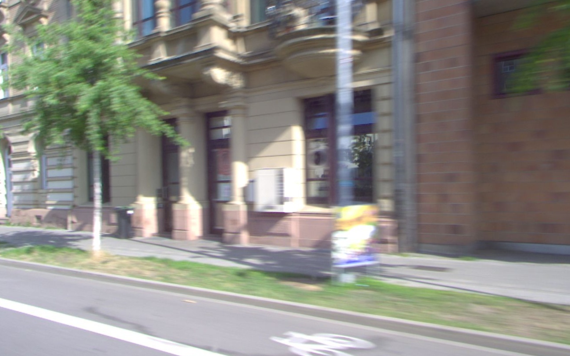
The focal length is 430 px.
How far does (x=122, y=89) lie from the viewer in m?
8.31

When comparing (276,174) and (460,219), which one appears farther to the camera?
(276,174)

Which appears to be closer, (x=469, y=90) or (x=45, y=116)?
(x=469, y=90)

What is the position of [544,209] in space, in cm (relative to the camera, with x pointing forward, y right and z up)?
(863, 516, -61)

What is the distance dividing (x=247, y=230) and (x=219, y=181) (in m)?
2.02

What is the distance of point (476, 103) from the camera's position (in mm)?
9133

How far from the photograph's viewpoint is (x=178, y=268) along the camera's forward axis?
8.27 metres

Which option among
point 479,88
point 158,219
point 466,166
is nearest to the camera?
point 466,166

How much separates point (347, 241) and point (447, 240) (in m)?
3.32

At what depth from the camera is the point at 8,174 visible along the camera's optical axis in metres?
19.5

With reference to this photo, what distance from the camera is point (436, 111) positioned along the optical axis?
8.80 metres

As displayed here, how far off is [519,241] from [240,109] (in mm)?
6979

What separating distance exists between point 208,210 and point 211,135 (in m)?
2.12

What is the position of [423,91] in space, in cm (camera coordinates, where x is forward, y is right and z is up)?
(895, 285, 170)

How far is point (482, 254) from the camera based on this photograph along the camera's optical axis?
8738 mm

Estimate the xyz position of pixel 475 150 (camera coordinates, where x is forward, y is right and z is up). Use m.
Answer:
(9.12, 4.01, 0.55)

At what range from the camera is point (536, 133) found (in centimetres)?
873

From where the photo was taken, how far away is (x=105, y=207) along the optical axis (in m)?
14.5

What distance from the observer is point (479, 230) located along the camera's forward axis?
9258 mm

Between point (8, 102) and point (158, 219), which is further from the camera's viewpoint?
point (8, 102)

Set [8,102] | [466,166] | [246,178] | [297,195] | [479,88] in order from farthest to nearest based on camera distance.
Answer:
1. [8,102]
2. [246,178]
3. [297,195]
4. [479,88]
5. [466,166]

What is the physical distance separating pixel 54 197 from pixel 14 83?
7905mm

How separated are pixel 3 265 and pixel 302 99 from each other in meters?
7.92
